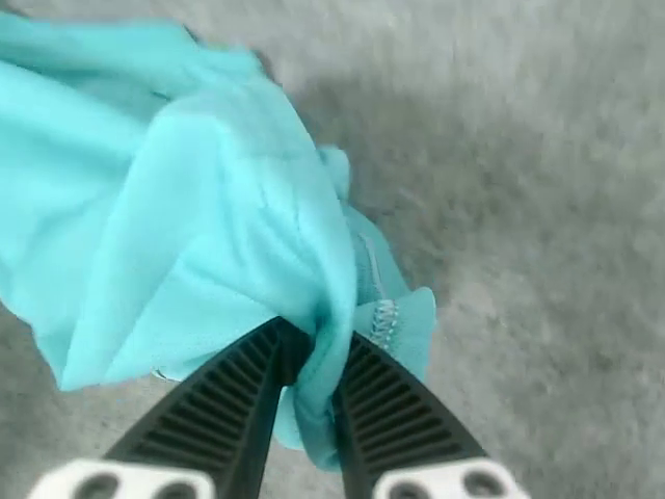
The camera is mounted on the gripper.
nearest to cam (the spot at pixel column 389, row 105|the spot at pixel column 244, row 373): the spot at pixel column 244, row 373
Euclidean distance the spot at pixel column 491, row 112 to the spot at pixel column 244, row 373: 18.3 cm
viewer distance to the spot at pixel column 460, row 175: 23.3 cm
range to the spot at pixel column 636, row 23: 22.7 cm
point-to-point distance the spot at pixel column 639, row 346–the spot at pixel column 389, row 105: 17.9 cm
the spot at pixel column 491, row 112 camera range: 23.0 cm
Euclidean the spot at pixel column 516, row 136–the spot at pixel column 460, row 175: 3.3 cm
